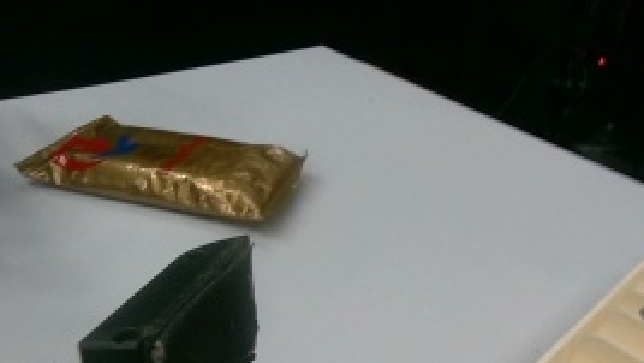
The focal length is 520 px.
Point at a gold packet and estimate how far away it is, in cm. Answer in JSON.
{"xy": [195, 174], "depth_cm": 37.2}
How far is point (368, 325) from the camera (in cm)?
30.9
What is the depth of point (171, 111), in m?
0.512
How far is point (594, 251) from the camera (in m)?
0.399
